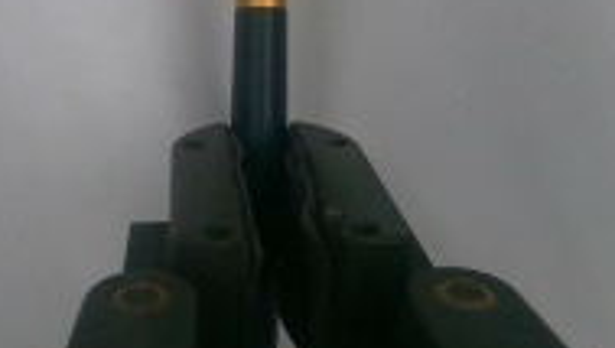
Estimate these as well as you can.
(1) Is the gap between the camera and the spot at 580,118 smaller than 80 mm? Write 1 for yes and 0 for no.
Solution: 0
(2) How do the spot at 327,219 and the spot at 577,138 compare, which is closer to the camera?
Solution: the spot at 327,219
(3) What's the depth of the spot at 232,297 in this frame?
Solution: 71 mm
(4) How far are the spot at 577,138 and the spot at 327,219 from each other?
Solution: 72 mm
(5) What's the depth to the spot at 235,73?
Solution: 88 mm
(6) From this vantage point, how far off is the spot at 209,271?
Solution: 70 mm
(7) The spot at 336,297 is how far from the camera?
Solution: 74 mm
